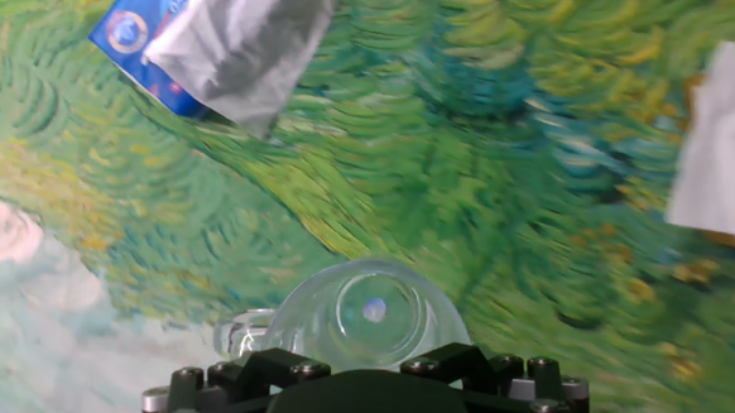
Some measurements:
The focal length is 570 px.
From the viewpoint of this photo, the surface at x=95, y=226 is 48.8 centimetres away.
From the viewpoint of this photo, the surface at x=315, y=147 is 47.4 centimetres away.
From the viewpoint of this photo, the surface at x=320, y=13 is 45.7 centimetres away.
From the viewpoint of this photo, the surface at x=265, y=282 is 48.6 centimetres away.
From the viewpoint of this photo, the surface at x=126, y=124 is 47.9 centimetres away.
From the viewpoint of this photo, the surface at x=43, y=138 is 48.4 centimetres away.
